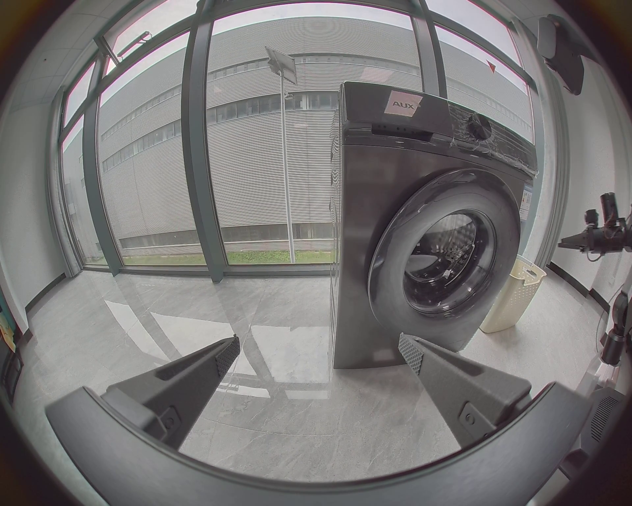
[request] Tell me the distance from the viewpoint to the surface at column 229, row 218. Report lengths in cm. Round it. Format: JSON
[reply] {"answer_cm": 109}
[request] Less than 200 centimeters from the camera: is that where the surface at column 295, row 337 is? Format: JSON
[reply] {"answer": true}
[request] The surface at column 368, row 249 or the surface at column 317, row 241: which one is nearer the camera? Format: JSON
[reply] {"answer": "surface at column 368, row 249"}
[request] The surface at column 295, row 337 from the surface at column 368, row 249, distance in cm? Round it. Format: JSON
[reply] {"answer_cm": 58}
